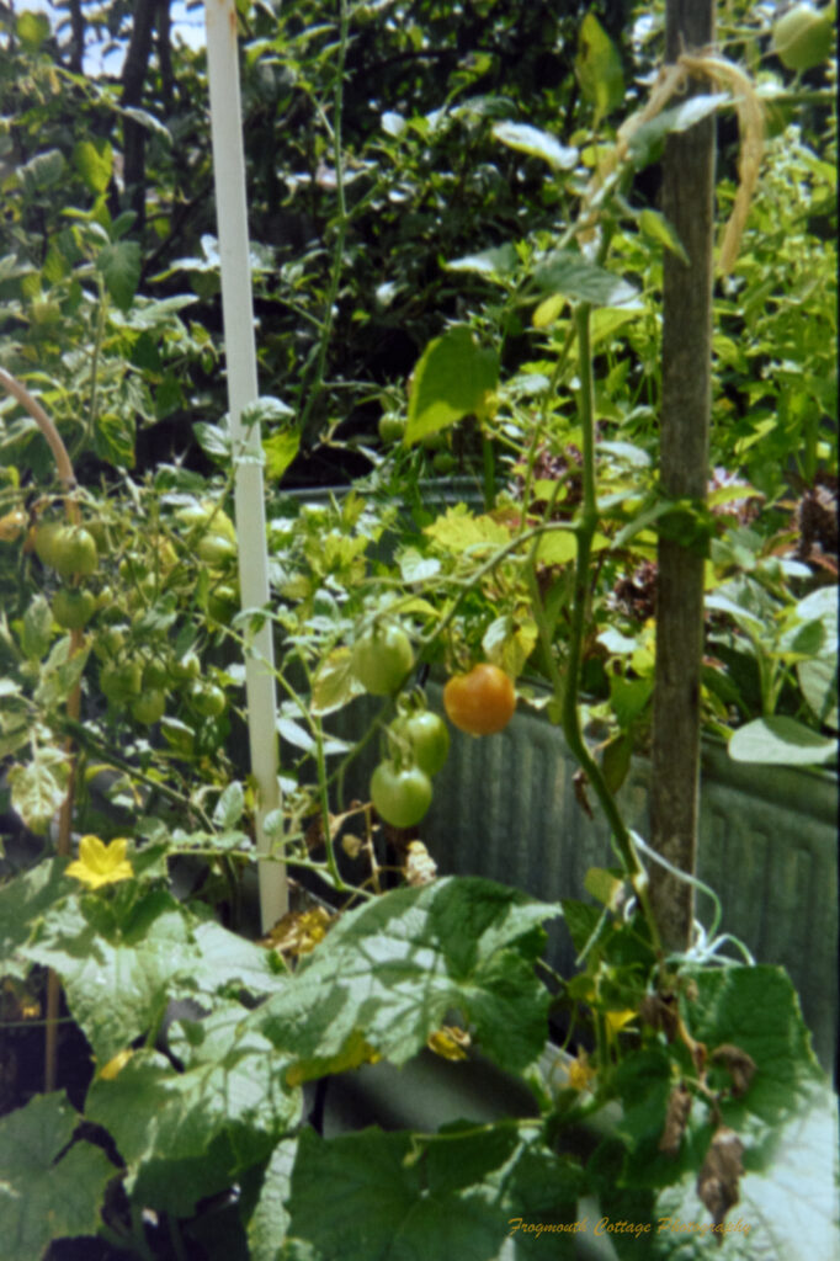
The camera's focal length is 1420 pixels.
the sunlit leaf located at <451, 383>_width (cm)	5.2
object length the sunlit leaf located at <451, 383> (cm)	7.8
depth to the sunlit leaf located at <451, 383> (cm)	89.5
